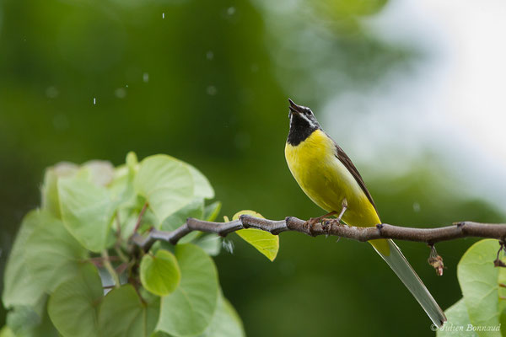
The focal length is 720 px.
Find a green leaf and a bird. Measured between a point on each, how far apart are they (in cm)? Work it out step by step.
Green leaf: at (51, 253), depth: about 44.0 cm
Bird: at (344, 195), depth: about 46.5 cm
Difference across the image: about 18.5 cm
Depth difference = 46.5 - 44.0 = 2.5 cm
Distance = sqrt(difference across the image^2 + depth difference^2) = sqrt(18.5^2 + 2.5^2) = 18.7 cm
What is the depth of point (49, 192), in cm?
47.5
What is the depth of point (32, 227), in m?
0.455
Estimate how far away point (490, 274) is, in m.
0.345
